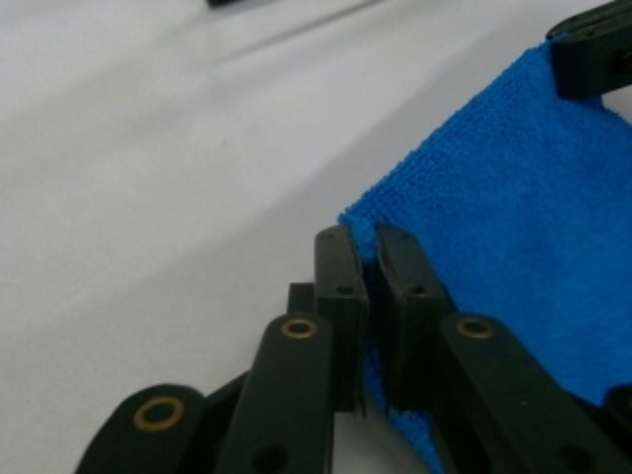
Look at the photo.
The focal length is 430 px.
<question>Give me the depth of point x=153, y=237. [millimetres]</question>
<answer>about 124 mm</answer>
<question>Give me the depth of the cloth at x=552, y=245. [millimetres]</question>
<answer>about 143 mm</answer>
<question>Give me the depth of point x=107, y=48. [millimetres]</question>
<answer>about 150 mm</answer>
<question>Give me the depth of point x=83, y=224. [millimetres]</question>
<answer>about 120 mm</answer>
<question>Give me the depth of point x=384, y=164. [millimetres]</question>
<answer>about 160 mm</answer>
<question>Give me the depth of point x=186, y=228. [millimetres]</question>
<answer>about 128 mm</answer>
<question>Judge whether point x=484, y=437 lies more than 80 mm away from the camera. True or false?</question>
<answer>false</answer>
